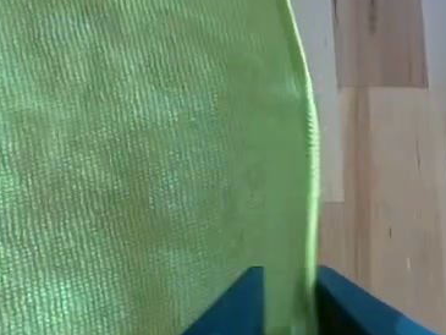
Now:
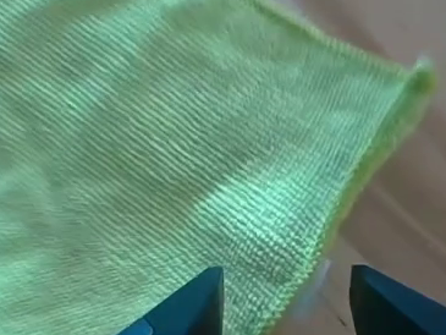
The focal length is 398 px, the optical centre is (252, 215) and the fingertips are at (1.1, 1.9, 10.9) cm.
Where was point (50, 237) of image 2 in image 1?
[32, 177]
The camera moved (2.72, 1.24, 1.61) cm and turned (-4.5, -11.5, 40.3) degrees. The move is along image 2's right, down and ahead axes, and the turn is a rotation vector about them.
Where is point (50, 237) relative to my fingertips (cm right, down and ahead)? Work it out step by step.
In image 1: (32, 177)
Lens distortion: small
Without the rotation = (32, 177) rotated by (4.5, 11.5, -40.3) degrees = (137, 266)
Parallax in x = 137 − 50 = 87 px
Pixels from centre = 137 − 252 = -115 px
Depth = (focal length × move right − pixels from centre × move ahead) ÷ parallax = (398 × 2.72 − (-115) × 1.61) ÷ 87 = (1082.56 − (-185.15)) ÷ 87 = 1267.71 ÷ 87 = 14.6 cm
Right of the camera = (x − centre x) × depth ÷ focal length = (50 − 252) × 14.6 ÷ 398 = -7.4 cm
Down from the camera = (y − centre y) × depth ÷ focal length = (237 − 215) × 14.6 ÷ 398 = 0.8 cm
From the fingertips = (right, down, depth) − fingertips = (-7.4, 0.8, 14.6) − (1.1, 1.9, 10.9) = (-8.5, -1.1, 3.7) cm
Would the fingertips close on that exact spot? no
